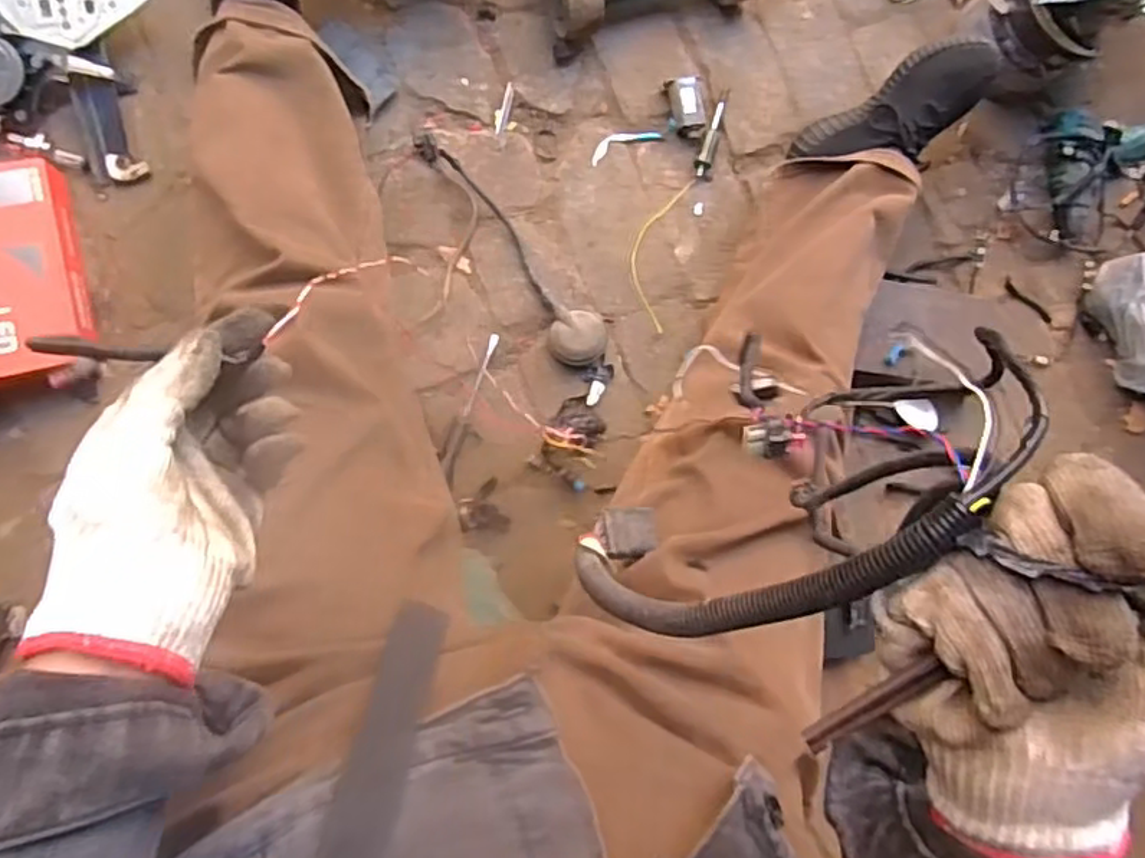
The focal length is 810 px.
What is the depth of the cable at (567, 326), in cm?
92.1
